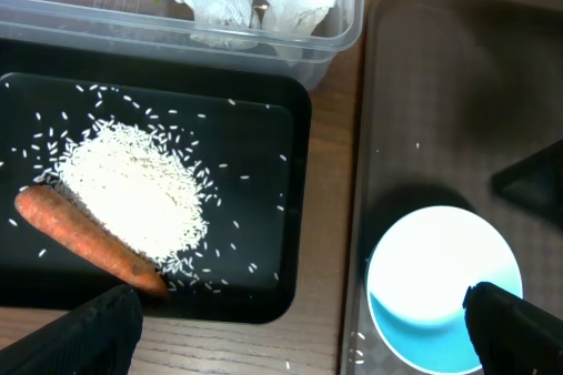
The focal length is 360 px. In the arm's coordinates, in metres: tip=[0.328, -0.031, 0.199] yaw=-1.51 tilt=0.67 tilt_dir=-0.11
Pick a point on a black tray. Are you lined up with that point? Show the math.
Black tray: pixel (10, 79)
Spot straight below the gripper: (263, 266)
Gap right in the image: about -0.214 m
Gap up in the image: about 0.149 m
Image right, in the arm's axes = (cos(yaw), sin(yaw)) = (cos(-1.51), sin(-1.51)) = (0.061, -0.998)
Image up, in the arm's axes = (-sin(yaw), cos(yaw)) = (0.998, 0.061)
Move = gap right * image right + gap up * image up = -0.214 * (0.061, -0.998) + 0.149 * (0.998, 0.061) = (0.136, 0.223) m
New position = tip + move = (0.328, -0.031) + (0.136, 0.223) = (0.464, 0.192) m
Length of the move = sqrt(0.136^2 + 0.223^2) = 0.261 m
Lined up (within 0.02 m)? 0.261 >= 0.02, so no
